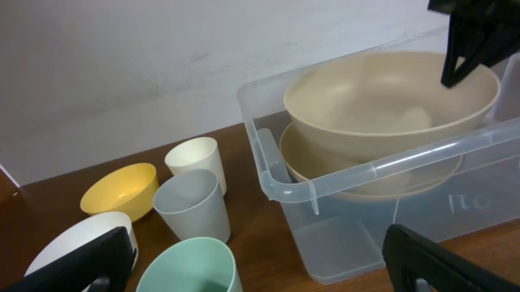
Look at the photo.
What sign is the white bowl @ [98, 224]'s horizontal offset from centre if rightward counts as positive, negative or positive?

negative

Pushing it away from the image centre, which direction does the white bowl @ [98, 224] go: right or left?

left

